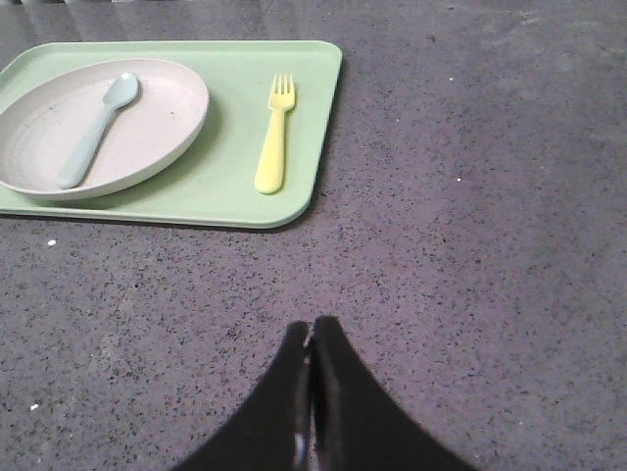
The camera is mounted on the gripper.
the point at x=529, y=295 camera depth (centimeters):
30
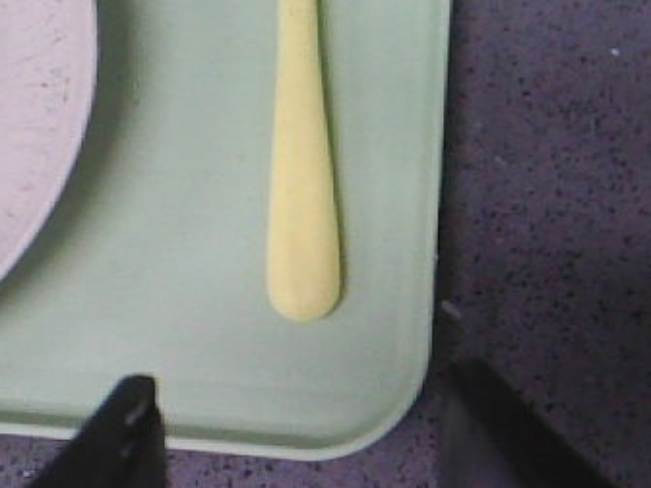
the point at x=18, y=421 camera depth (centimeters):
28
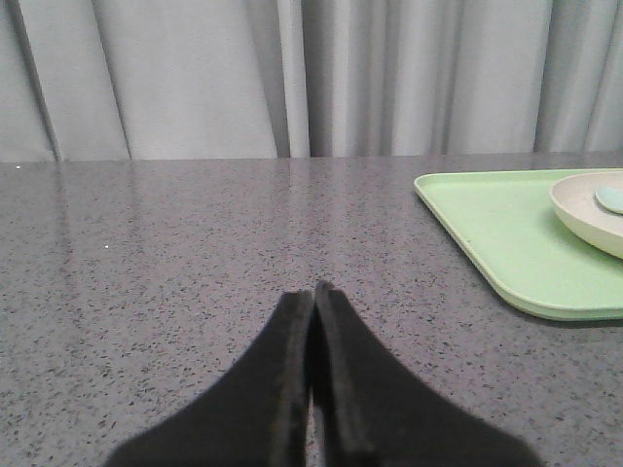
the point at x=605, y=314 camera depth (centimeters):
27
